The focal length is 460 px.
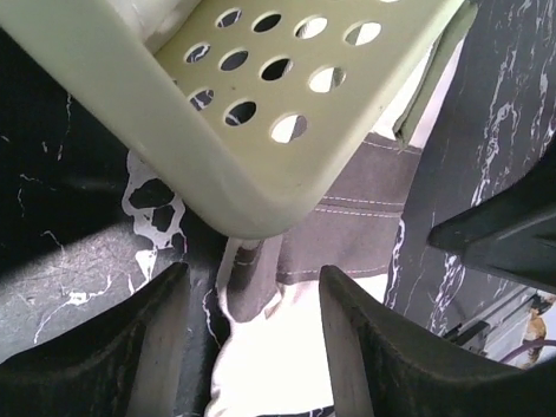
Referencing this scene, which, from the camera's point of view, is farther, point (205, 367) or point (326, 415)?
point (326, 415)

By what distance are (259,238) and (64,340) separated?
0.040m

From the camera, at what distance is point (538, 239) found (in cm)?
23.4

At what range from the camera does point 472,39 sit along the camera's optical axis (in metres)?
0.297

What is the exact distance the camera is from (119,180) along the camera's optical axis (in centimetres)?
15.2

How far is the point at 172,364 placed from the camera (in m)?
0.118

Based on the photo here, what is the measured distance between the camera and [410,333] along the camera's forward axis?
0.296 ft

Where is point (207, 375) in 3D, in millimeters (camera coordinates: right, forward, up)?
(-33, 215, -78)

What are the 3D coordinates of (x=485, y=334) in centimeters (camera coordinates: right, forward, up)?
(23.0, 51.9, -14.0)

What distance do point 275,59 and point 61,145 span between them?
0.070 m

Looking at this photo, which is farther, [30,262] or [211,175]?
[30,262]

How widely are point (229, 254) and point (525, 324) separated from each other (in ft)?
2.040

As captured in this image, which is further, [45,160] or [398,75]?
[45,160]

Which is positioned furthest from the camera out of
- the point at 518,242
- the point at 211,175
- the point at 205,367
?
the point at 518,242

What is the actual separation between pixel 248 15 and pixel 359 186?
12.1cm

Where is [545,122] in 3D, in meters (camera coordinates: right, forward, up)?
(0.257, 0.455, 0.083)

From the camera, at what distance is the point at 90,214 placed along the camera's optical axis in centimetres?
14.8

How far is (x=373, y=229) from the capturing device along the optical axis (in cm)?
25.8

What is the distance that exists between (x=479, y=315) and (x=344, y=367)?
0.455 m

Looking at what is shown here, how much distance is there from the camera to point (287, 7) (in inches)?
4.83

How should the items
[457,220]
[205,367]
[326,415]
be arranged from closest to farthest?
[205,367] → [457,220] → [326,415]

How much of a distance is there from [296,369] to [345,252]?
66mm

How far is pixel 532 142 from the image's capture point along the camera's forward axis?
44.5 cm
